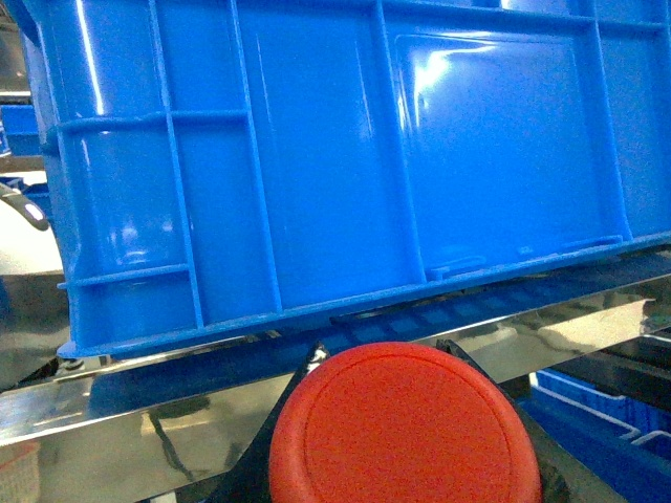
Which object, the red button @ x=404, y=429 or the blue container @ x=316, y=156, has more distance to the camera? the blue container
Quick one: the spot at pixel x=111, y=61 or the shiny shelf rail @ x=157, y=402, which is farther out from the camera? the shiny shelf rail @ x=157, y=402
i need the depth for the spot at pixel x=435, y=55 16.4 cm
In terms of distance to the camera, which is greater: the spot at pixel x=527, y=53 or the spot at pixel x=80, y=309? the spot at pixel x=527, y=53
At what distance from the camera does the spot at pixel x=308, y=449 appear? 6.3 cm
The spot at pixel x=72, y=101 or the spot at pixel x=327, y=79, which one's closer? the spot at pixel x=72, y=101
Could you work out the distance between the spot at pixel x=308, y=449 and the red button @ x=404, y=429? 1.5 cm
